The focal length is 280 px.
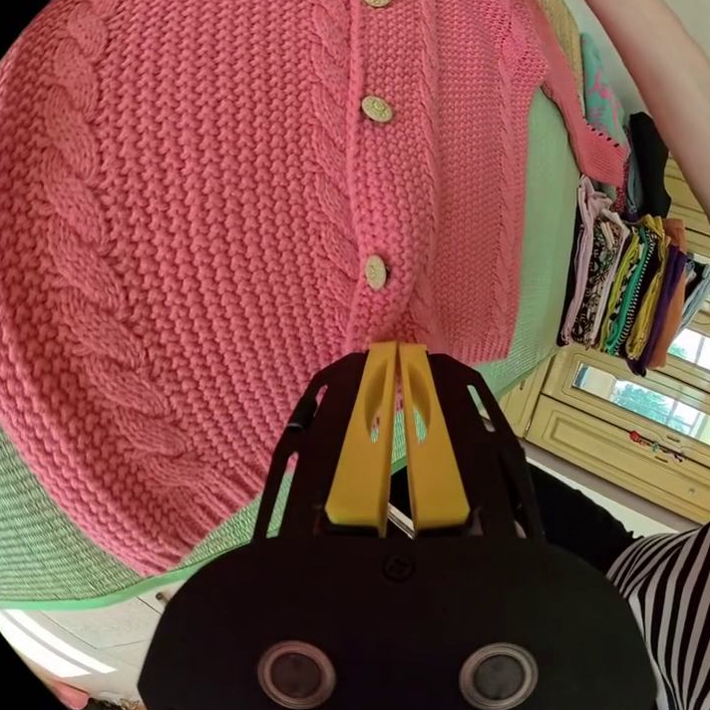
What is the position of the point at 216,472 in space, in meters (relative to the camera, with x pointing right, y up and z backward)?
(-0.068, -0.055, -0.121)

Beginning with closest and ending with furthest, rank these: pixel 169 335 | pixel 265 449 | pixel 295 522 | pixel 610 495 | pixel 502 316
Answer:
pixel 295 522, pixel 169 335, pixel 265 449, pixel 502 316, pixel 610 495

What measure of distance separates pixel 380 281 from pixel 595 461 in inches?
60.82

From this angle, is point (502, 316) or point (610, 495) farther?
point (610, 495)

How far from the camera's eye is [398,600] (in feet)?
0.13

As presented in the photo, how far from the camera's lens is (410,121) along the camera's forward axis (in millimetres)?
117

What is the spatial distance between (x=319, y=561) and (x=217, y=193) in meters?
0.12

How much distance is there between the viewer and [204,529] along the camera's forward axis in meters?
0.12

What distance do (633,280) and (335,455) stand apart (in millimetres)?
659

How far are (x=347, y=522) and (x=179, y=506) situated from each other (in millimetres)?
100

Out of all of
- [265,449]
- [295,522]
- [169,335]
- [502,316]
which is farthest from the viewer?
[502,316]

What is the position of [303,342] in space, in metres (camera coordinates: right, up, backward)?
(-0.025, 0.006, -0.136)

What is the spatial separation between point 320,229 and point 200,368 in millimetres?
80

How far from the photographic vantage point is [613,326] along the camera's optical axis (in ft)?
1.36

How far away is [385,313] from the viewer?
5.67 inches

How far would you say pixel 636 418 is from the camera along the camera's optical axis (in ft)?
2.70

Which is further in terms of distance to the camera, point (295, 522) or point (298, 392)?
point (298, 392)

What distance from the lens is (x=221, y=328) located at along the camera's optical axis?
110 millimetres

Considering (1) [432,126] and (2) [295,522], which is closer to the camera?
(2) [295,522]

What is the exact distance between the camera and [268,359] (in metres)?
0.13

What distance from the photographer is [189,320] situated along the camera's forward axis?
0.332 feet

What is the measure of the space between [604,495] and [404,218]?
64.36 inches

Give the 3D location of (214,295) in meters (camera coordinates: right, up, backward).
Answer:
(-0.056, 0.023, -0.105)
